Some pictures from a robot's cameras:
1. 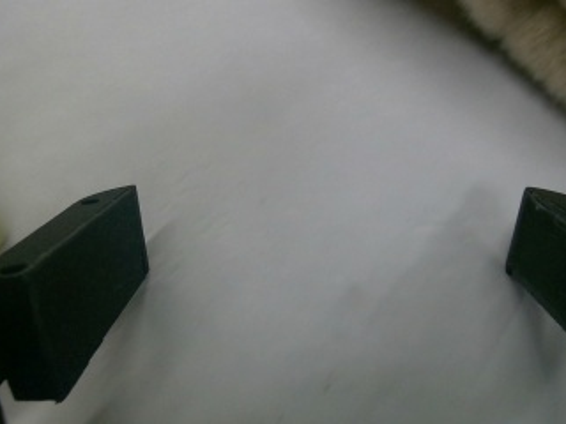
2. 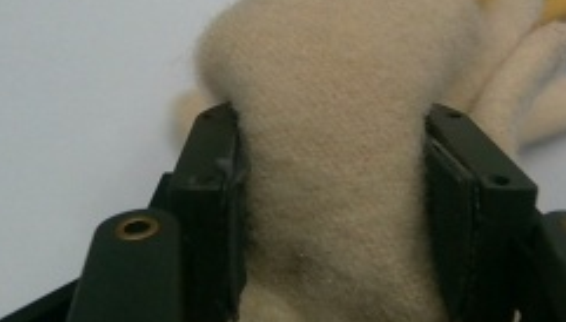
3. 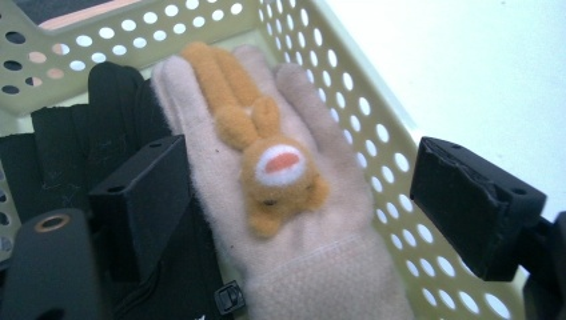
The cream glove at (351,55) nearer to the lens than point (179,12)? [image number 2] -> Yes
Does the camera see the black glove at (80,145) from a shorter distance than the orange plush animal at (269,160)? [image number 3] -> No
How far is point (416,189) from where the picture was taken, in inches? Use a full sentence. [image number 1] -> The distance between the lens and point (416,189) is 4.2 inches.
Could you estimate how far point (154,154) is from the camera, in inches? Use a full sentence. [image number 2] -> Looking through the camera, point (154,154) is about 8.4 inches away.
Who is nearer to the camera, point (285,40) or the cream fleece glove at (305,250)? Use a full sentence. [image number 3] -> Between point (285,40) and the cream fleece glove at (305,250), the one more in the foreground is the cream fleece glove at (305,250).
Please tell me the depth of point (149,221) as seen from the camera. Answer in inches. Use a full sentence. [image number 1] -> By my estimate, point (149,221) is 4.2 inches from the camera.
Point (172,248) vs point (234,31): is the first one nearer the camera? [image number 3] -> Yes
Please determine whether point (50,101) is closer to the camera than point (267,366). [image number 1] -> No
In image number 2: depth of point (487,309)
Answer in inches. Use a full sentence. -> Point (487,309) has a depth from the camera of 3.1 inches.
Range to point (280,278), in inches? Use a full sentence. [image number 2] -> Point (280,278) lies at roughly 3.6 inches from the camera.
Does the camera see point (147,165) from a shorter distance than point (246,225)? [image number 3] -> Yes
